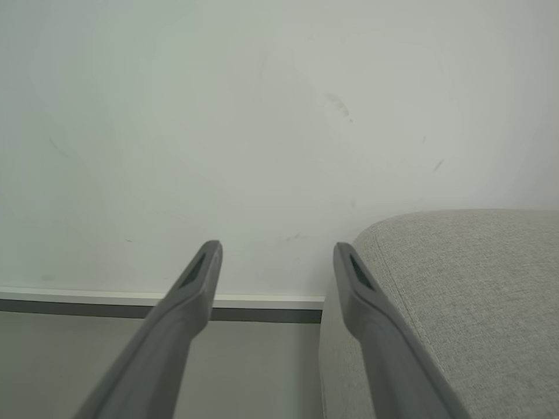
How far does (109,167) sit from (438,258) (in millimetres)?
455

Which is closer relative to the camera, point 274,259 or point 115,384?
point 115,384

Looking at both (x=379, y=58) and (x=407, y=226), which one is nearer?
(x=407, y=226)

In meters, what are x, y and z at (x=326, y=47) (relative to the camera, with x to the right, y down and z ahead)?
(0.057, -0.199, 0.363)

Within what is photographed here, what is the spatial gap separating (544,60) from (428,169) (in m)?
0.19

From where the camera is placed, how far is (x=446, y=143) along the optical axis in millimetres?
411

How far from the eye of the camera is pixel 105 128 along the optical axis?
0.41m

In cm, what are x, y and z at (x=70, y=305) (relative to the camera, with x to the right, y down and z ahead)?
(-43.6, 20.0, 57.4)

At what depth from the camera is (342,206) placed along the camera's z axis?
46.2cm

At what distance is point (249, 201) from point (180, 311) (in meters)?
0.39

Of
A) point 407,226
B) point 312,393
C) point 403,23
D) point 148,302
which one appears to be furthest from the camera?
point 148,302

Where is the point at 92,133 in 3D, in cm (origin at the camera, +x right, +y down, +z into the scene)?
(-26.9, -10.9, 41.7)

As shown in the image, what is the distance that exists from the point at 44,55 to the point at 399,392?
0.51 meters

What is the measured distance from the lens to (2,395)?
1.374 ft

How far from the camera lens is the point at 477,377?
0.496ft

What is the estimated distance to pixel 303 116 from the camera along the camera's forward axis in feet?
1.32

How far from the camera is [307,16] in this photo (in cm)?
35.0

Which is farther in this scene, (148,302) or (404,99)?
(148,302)

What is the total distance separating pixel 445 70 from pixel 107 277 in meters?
0.65

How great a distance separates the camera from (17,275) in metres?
0.54

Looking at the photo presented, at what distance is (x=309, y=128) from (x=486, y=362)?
0.33 m

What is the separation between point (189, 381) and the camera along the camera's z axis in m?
0.46

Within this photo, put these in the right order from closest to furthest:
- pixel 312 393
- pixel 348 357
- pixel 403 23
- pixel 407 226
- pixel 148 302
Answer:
pixel 348 357
pixel 407 226
pixel 403 23
pixel 312 393
pixel 148 302
